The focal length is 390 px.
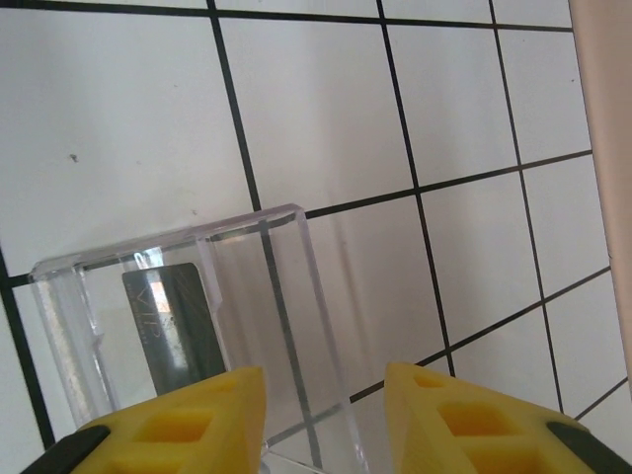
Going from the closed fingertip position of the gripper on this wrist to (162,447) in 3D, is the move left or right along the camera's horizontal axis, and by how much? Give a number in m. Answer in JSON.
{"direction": "left", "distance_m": 0.025}

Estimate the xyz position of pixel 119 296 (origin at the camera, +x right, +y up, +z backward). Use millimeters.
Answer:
(-78, -22, -155)

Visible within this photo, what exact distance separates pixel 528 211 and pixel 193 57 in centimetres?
24.3

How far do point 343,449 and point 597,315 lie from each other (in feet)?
0.829

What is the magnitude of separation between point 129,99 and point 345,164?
105 millimetres

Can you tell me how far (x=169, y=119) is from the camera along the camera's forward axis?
0.545 ft

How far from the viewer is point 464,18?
255 mm

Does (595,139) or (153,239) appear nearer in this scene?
(153,239)

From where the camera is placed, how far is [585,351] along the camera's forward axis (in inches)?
12.12

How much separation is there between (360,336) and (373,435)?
0.056 metres

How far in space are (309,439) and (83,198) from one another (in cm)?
15.0

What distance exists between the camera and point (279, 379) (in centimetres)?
18.6

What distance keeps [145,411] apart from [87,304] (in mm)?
99

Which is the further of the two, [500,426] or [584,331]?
[584,331]

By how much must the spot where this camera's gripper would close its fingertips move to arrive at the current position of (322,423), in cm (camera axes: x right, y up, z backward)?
(0.1, -5.7, -10.3)

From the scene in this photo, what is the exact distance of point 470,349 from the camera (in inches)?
9.75

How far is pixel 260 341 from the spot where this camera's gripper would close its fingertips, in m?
0.094

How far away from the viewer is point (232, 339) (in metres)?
0.176

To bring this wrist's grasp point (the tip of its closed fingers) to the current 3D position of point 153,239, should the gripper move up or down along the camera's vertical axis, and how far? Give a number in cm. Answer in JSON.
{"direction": "up", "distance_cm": 3.5}

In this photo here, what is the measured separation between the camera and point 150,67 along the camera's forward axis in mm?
163

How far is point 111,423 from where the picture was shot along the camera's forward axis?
65 millimetres

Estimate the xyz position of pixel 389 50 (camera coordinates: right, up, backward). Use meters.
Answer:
(0.043, 0.110, -0.225)

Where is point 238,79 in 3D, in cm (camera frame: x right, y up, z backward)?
(-3.6, 7.5, -18.1)

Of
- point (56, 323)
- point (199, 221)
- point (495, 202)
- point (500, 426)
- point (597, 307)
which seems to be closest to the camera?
point (500, 426)

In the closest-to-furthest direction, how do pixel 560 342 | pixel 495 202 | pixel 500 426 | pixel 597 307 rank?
pixel 500 426 < pixel 495 202 < pixel 560 342 < pixel 597 307

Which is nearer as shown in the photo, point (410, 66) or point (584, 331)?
point (410, 66)

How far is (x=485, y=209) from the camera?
0.847 ft
